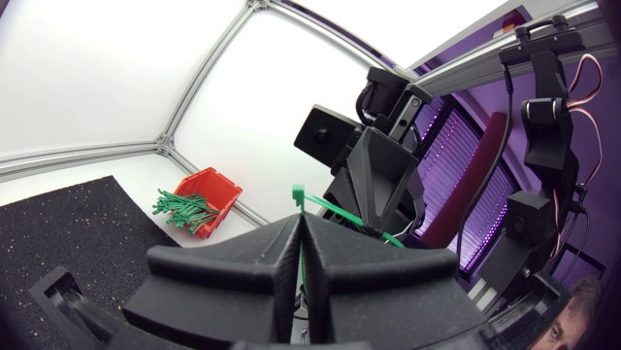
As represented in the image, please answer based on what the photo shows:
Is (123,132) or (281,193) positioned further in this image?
(281,193)

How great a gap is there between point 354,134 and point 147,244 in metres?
0.488

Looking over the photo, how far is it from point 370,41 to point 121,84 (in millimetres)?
808

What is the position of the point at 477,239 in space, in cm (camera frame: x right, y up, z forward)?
(271.2, -124.4, 240.4)

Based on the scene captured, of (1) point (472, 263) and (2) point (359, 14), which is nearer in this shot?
(2) point (359, 14)

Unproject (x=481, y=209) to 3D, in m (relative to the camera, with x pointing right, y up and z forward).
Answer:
(2.613, -0.736, 2.336)

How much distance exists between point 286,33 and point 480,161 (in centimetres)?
237.6

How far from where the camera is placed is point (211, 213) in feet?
2.129

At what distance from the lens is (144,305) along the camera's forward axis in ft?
0.082

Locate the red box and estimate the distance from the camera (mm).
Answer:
(211, 187), 710 mm

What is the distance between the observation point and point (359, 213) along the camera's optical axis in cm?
11.8

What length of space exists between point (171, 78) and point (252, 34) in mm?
362

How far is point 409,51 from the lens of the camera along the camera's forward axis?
565 mm

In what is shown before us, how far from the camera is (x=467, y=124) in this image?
2369 millimetres

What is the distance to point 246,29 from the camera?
2.514ft

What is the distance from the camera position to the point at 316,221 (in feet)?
0.294

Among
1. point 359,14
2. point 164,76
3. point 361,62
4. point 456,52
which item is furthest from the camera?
point 456,52

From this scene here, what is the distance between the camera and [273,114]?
80.0cm
